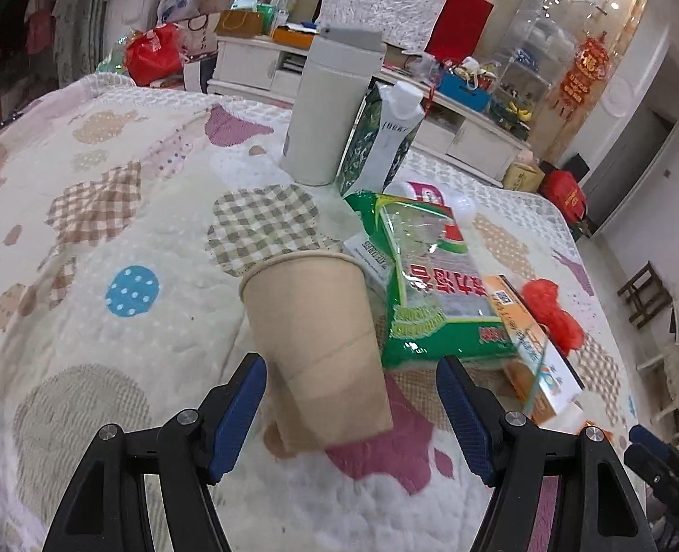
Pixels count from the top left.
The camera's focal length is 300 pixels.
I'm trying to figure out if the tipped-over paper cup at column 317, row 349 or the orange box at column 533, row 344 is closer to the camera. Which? Going with the tipped-over paper cup.
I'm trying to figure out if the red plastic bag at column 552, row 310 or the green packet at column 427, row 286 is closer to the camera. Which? Going with the green packet.
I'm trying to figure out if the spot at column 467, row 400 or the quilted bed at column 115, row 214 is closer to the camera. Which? Going with the spot at column 467, row 400.
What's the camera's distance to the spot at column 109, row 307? Close to 15.1 centimetres.
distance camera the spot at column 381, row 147 26.0 centimetres, roughly.
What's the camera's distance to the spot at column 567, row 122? The depth is 139.8 centimetres.
